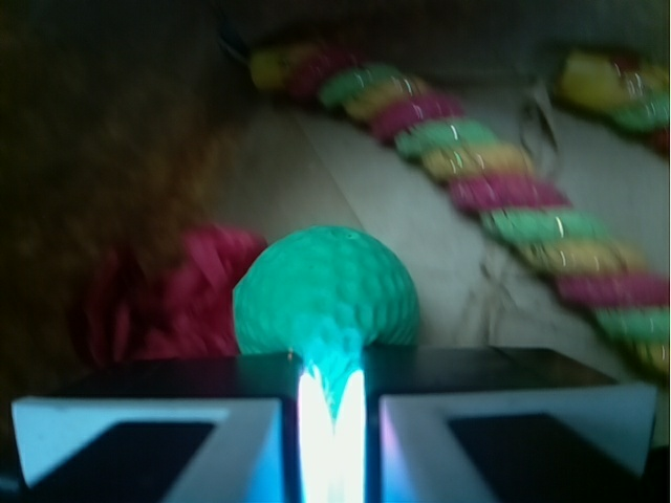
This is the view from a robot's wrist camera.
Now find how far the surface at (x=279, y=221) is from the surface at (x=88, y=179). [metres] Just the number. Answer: 0.050
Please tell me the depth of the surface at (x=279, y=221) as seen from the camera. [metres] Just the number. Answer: 0.103
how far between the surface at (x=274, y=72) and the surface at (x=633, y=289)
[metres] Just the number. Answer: 0.100
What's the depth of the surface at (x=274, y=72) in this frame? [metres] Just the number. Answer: 0.095
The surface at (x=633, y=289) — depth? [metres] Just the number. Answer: 0.064
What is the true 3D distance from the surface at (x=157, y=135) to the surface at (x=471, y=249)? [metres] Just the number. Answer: 0.085
